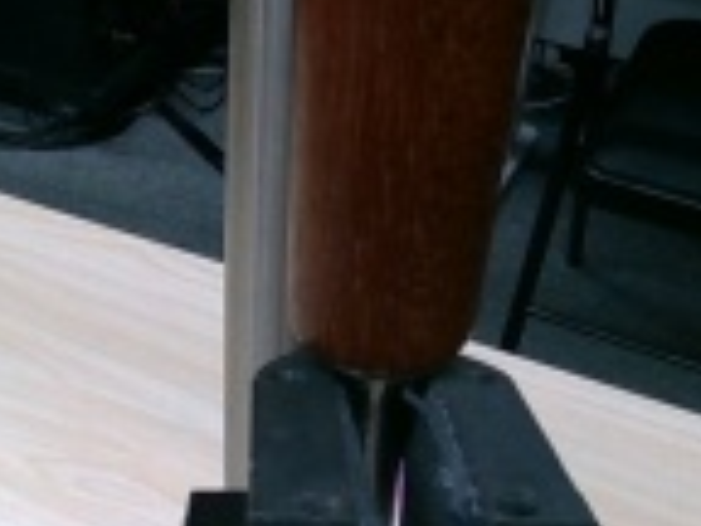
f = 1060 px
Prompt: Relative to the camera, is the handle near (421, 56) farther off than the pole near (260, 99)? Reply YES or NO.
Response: NO

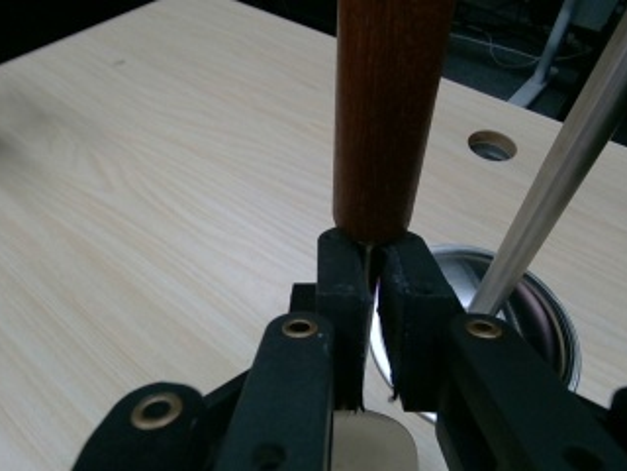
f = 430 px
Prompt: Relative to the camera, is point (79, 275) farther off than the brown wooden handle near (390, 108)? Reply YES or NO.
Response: YES

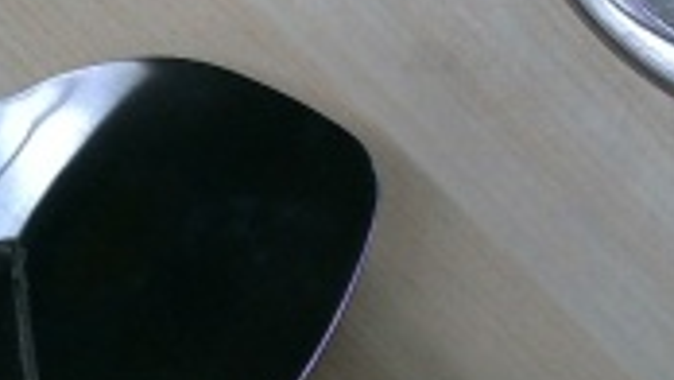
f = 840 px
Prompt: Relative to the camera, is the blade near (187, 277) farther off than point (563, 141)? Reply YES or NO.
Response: NO

